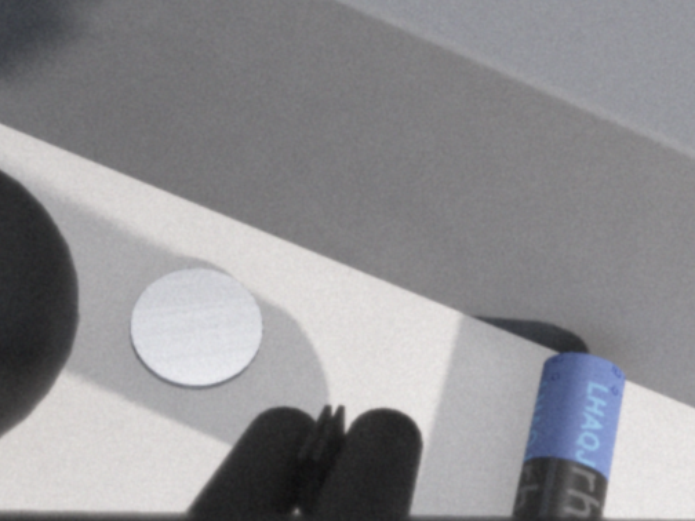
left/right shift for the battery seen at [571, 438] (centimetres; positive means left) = -3.6
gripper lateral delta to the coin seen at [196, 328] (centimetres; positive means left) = 2.4
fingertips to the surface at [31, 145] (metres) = 0.073
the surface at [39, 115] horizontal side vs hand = left
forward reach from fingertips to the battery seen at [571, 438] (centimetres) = 0.6
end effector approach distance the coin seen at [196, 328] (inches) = 0.4
